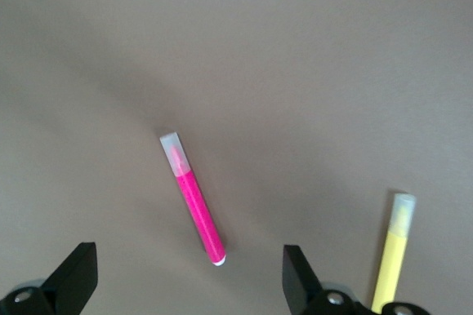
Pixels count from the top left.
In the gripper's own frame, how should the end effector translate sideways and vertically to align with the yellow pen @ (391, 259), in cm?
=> Go 16.7cm right and 5.9cm down.
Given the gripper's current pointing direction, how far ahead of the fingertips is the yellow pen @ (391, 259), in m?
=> I'd say 0.102m.
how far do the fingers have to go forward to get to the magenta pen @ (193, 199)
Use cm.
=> That'd be 10.3cm.
